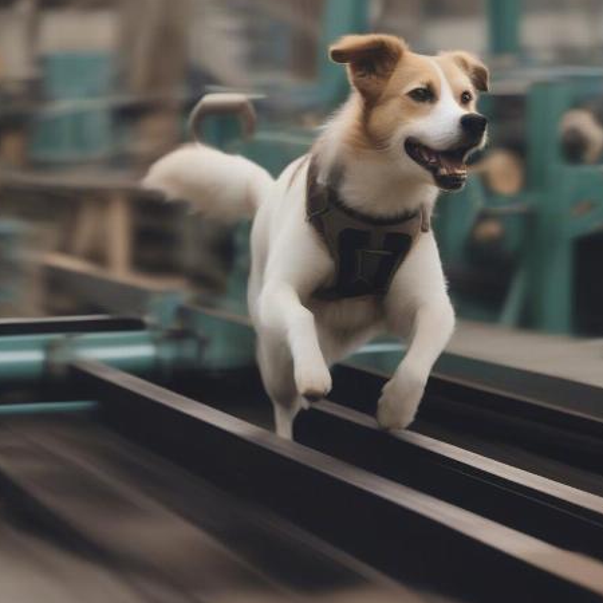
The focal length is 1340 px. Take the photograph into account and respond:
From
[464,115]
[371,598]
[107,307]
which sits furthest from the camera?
[107,307]

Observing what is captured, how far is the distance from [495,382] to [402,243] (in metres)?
0.97

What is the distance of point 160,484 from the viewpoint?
2766 millimetres

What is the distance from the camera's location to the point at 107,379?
11.1ft

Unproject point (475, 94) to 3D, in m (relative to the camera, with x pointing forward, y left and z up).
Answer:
(2.71, -0.35, 0.42)

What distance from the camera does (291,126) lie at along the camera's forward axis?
573cm

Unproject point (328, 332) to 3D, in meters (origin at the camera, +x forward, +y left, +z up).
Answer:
(2.88, -0.06, -0.07)

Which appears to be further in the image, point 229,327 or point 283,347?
point 229,327

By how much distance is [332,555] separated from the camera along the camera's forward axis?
2215 millimetres

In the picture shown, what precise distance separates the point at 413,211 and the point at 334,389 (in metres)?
0.97

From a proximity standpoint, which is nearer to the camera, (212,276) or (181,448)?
(181,448)

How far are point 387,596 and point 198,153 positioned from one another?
1716 millimetres

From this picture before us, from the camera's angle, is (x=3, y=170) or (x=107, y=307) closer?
(x=107, y=307)

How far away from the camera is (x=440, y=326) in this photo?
2.63 meters

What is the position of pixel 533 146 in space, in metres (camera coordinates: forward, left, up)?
(5.57, -0.97, 0.65)

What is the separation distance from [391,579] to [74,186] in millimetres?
6812

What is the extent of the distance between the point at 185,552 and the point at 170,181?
137 centimetres

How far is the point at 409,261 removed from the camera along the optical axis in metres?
2.71

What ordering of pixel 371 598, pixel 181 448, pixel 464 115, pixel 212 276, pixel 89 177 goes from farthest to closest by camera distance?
1. pixel 89 177
2. pixel 212 276
3. pixel 181 448
4. pixel 464 115
5. pixel 371 598

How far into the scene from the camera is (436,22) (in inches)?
517

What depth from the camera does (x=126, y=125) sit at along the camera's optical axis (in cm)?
953

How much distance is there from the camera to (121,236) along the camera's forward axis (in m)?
8.52

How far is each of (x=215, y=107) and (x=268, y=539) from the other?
1.60 m
